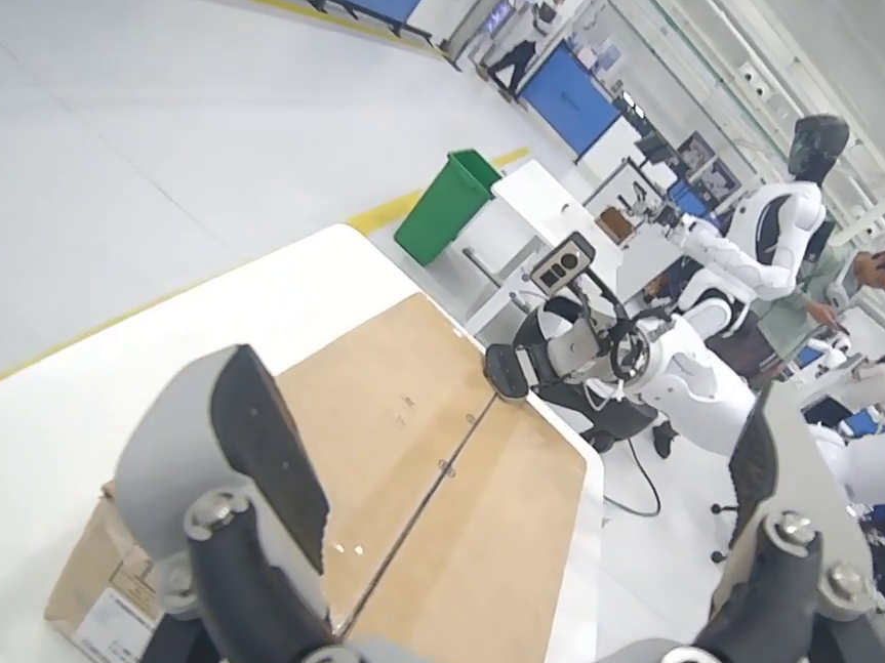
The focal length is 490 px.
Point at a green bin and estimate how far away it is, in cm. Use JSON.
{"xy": [452, 200], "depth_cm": 198.1}
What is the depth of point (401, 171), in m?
2.677
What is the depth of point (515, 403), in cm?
45.9
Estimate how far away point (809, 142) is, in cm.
175.0
